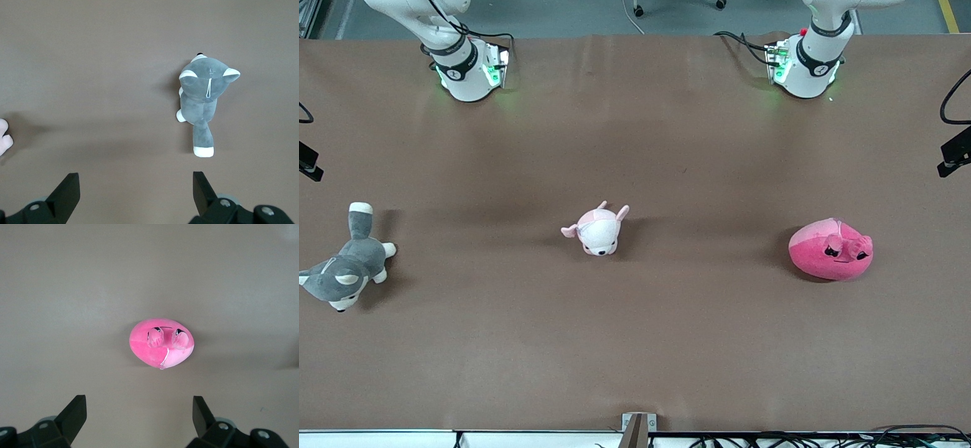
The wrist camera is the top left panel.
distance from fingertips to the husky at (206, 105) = 37.3 cm
